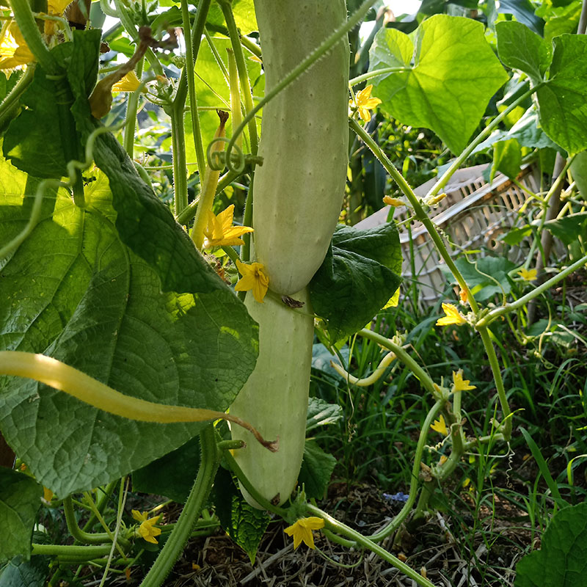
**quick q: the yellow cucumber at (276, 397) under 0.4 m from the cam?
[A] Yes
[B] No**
[B]

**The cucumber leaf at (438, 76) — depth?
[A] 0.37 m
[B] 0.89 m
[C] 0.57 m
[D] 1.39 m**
[B]

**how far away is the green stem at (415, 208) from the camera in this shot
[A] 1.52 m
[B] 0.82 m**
[B]

